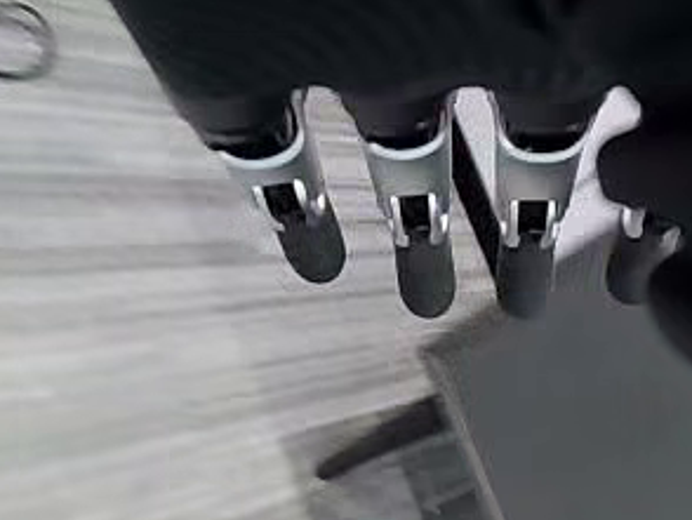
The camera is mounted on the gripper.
<question>Depth reading at the spot at column 297, row 262?</question>
<answer>Around 6.7 inches.</answer>
<question>Is the spot at column 10, row 151 more remote from the camera than the spot at column 535, row 205? (Y/N)</question>
<answer>Y.</answer>
<question>What is the distance between the camera and the spot at column 549, row 36?</question>
<answer>Around 2.8 inches.</answer>
<question>Which one is farther, camera-wise: the spot at column 57, row 490 or the spot at column 601, row 398?</question>
<answer>The spot at column 57, row 490.</answer>
<question>Compute the depth of the spot at column 599, row 52 in camera coordinates.</question>
<answer>Around 2.6 inches.</answer>
<question>Give the 3D distance separating the spot at column 535, row 205 and the spot at column 57, row 490.</question>
<answer>Around 21.2 inches.</answer>
<question>how far the spot at column 601, row 398 from the spot at column 599, row 52</question>
<answer>Around 17.1 inches.</answer>
<question>Measure the spot at column 297, row 262 to the spot at column 10, row 151, straight line.</question>
<answer>Around 23.4 inches.</answer>
